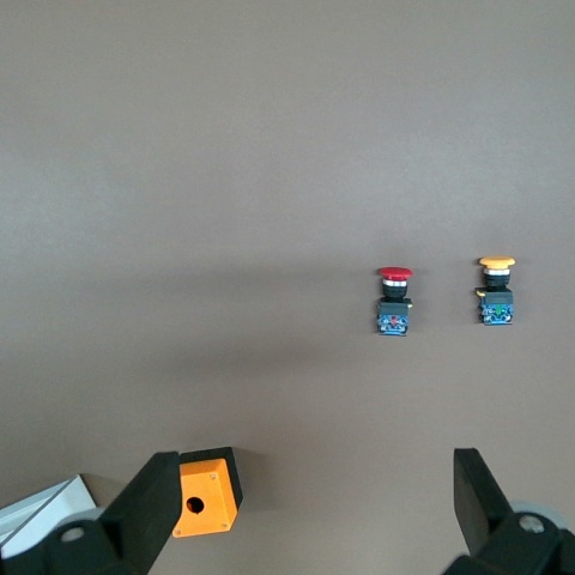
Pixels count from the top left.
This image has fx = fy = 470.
State whether the red cap appears left or right of the gripper.
A: right
B: left

A

Gripper-frame vertical error to the red cap?
A: up by 3.3 cm
B: down by 3.3 cm

A

Estimate how far from the lens the red cap is.
A: 17.0 cm
B: 93.9 cm
C: 53.1 cm
D: 30.0 cm

C

